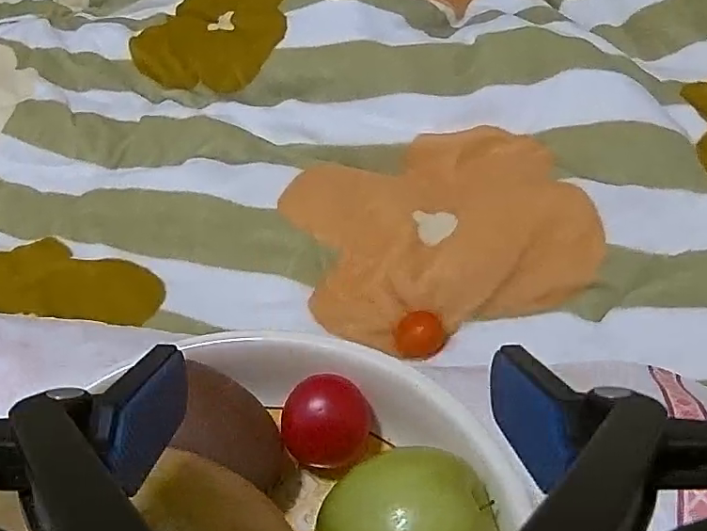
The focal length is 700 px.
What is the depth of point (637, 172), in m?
0.570
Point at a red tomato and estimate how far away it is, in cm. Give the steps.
Pixel: (324, 418)
Edge pixels: (280, 420), (371, 420)
Apparent size = 371 - 280 = 91 px
Actual size ~ 3.2 cm
Depth = focal length * actual size / apparent size = 700 * 3.2 / 91 = 24.6 cm
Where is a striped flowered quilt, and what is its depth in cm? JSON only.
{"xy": [570, 133], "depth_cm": 62.1}
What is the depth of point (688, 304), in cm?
47.1
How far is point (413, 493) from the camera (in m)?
0.184
